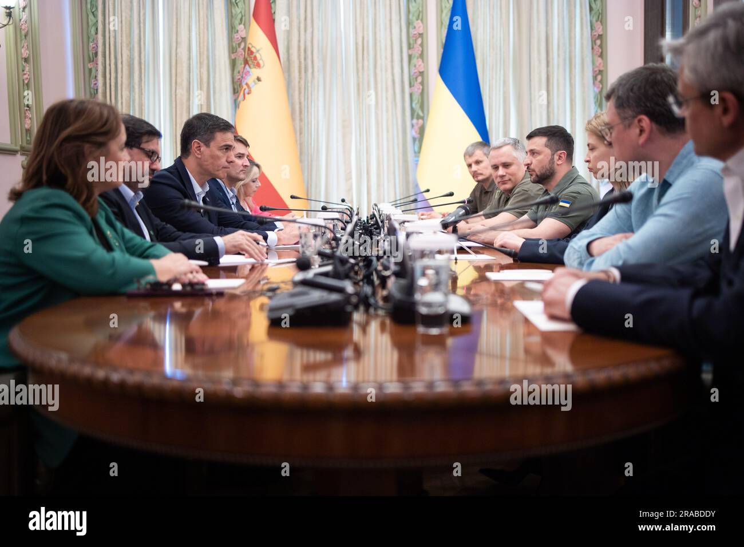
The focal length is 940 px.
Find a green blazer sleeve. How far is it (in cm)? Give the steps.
Pixel: (79, 248)
Opposite edges: (19, 222), (153, 274)
Size in pixels = √((153 − 19)² + (274 − 222)²) = 144 px
Physical size ≈ 36.2 cm
Depth = focal length × physical size / size in pixels = 940 × 36.2 / 144 = 236.3 cm
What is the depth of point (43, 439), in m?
2.317
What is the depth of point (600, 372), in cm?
170.0
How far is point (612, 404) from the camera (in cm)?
172.2
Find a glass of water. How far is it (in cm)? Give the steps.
Pixel: (431, 280)
Opposite edges: (431, 234), (431, 333)
Size in pixels = 333 − 234 = 99 px
Physical size ≈ 21.1 cm
Depth = focal length × physical size / size in pixels = 940 × 21.1 / 99 = 200.3 cm
